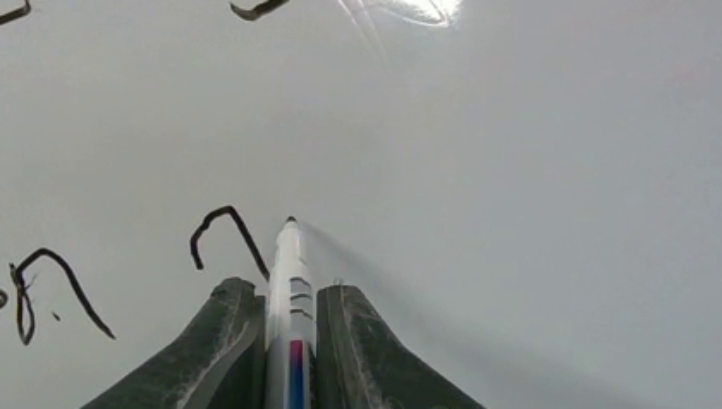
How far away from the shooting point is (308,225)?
217 mm

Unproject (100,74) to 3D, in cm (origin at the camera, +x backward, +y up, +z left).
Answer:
(-20.8, 3.7, 7.5)

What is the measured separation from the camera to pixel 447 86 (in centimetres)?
21.2

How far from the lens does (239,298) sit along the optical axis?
128 millimetres

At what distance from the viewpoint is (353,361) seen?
9.8cm

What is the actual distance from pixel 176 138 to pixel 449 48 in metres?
0.081

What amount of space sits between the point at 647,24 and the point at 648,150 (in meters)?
0.035

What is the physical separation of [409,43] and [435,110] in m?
0.020

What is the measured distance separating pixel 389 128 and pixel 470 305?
5.7 centimetres

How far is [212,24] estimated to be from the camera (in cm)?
20.7

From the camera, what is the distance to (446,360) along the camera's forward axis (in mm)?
225

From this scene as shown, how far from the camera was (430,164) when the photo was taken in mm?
215

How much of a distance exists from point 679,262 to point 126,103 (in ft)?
0.544

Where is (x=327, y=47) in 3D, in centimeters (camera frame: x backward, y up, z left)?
(-20.9, 4.4, 1.0)

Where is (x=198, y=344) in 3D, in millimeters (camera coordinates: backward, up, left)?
(-104, -20, 23)

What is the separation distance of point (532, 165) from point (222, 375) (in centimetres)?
14.4

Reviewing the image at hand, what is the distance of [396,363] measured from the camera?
98 mm

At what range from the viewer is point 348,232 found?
0.218m
